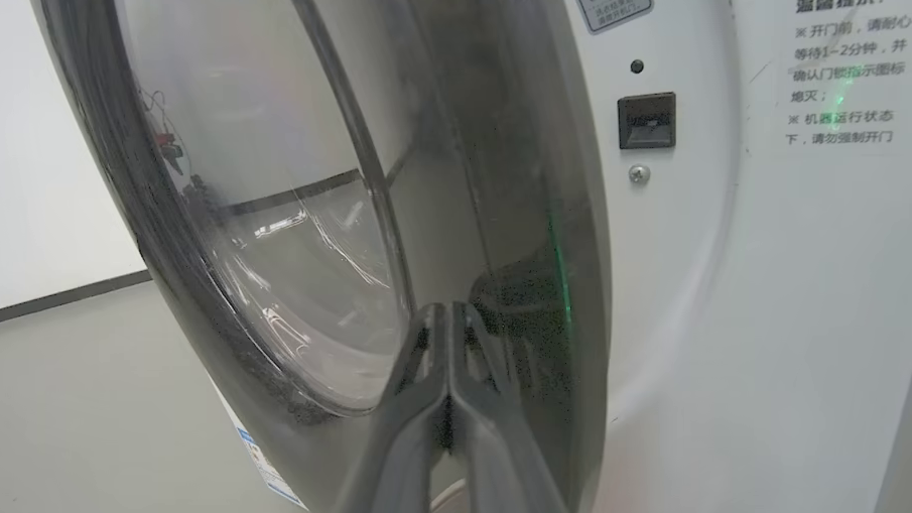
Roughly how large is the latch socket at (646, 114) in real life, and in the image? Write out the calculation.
Real size ≈ 2.2 cm
Endpoints: (646, 94), (648, 148)
Apparent size = √((648 − 646)² + (148 − 94)²) = 54 px
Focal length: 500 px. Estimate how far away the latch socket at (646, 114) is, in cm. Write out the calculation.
Distance = focal length × real size / apparent size = 500 × 2.2 / 54 = 20.4 cm
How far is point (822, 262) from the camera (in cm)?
17.8
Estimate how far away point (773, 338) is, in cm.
20.2
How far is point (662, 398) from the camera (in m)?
0.25
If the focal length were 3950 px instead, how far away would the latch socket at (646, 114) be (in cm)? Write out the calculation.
Distance = focal length × real size / apparent size = 3950 × 2.2 / 54 = 160.9 cm
